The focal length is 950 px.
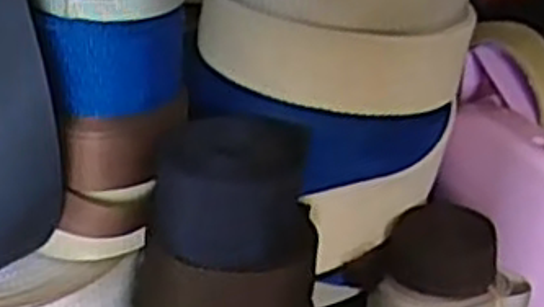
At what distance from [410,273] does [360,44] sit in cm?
11.3

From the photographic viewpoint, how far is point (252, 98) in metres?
0.433

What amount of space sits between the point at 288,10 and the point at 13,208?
14.2cm

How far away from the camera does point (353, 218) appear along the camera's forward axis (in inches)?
17.65

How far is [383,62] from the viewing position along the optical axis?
16.73 inches

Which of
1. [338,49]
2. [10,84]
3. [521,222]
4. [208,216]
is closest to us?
[10,84]

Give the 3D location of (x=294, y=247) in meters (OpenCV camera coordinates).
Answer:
(0.010, 0.040, 0.402)

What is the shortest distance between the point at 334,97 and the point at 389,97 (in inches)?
1.03

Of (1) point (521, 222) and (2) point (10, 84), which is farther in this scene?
(1) point (521, 222)

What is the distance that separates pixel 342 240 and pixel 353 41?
0.094 metres

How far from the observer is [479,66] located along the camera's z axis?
0.521m

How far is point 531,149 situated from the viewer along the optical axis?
0.455 m

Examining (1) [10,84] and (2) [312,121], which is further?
(2) [312,121]

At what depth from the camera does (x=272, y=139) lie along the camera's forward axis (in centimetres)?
40.1

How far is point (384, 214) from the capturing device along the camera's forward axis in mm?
460

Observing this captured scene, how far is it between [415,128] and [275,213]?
10.0cm

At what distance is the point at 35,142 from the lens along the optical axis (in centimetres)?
34.4

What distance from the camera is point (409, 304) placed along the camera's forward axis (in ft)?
1.428

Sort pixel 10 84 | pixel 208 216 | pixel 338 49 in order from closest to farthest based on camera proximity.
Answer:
pixel 10 84 → pixel 208 216 → pixel 338 49

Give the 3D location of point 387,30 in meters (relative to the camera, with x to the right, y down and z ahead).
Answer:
(0.049, -0.052, 0.410)

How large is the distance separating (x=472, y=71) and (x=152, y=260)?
228 millimetres

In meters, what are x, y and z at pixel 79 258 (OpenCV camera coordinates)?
(-0.084, 0.046, 0.412)
